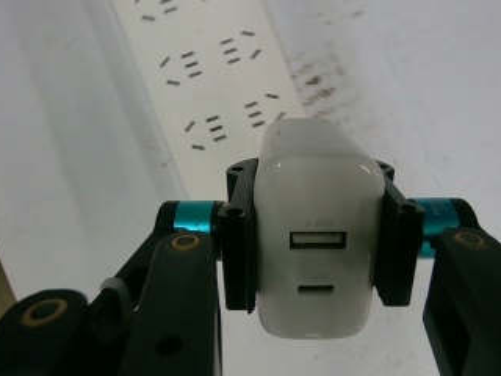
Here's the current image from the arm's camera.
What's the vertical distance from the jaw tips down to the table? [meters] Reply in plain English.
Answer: The tips are 0.127 m up.
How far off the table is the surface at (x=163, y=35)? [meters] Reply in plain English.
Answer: Its height is 0.028 m.
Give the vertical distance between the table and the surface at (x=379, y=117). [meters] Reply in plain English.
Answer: It's 0.000 m up.
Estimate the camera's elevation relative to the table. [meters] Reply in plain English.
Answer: The camera is at 0.238 m.
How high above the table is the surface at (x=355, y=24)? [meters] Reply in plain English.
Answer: It's 0.000 m up.
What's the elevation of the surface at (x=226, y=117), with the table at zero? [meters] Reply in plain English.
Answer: It's 0.028 m up.
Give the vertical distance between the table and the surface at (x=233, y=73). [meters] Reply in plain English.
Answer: Its height is 0.028 m.
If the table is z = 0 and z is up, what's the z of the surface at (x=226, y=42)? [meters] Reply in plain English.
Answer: Its height is 0.028 m.
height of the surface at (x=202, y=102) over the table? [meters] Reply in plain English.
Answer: It's 0.028 m up.
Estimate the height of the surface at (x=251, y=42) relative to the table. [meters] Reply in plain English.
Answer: It's 0.028 m up.
